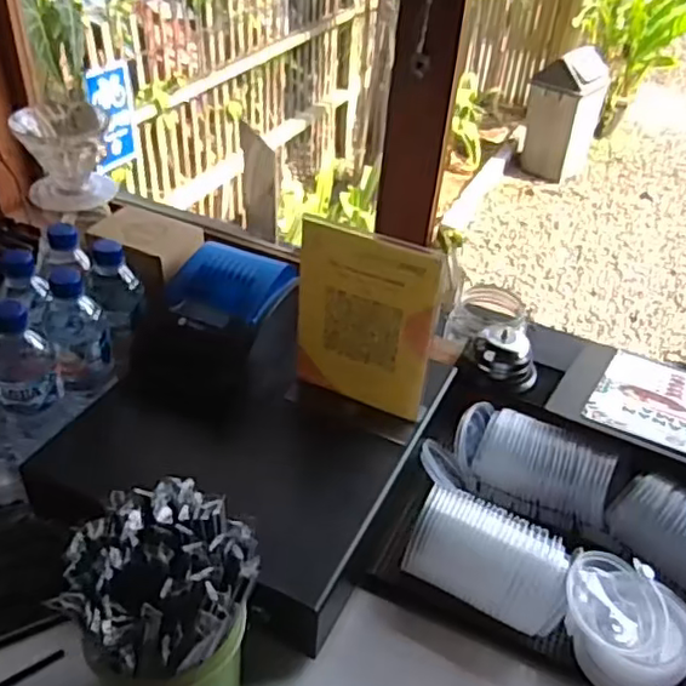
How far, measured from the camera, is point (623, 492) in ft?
2.393

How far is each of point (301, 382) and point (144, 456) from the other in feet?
0.639

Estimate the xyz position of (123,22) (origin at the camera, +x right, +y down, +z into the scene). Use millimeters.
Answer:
(-650, -947, 2092)

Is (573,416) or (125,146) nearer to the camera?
(573,416)

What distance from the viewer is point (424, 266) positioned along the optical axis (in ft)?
2.168

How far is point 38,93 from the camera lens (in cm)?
106.8

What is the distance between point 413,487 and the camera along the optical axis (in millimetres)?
769

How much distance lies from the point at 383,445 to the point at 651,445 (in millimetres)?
284

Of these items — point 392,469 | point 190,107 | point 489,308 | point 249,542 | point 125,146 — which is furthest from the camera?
point 190,107

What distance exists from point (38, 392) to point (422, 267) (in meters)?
0.398

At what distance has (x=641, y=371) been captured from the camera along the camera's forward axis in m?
0.960

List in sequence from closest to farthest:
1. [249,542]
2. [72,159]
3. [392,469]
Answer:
1. [249,542]
2. [392,469]
3. [72,159]

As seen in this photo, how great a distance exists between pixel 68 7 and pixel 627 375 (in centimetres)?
105.0

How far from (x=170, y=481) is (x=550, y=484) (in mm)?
413

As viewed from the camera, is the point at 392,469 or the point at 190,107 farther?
the point at 190,107

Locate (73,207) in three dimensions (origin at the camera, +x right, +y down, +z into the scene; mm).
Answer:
(-340, -170, 893)

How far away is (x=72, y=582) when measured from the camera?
0.477 m

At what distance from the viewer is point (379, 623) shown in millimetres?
684

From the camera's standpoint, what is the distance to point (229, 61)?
2.633m

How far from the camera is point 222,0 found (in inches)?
97.22

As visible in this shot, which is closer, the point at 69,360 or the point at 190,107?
the point at 69,360

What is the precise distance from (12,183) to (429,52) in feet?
2.338

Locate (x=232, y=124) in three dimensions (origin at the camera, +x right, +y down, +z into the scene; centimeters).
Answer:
(-43.5, -85.7, 277.4)
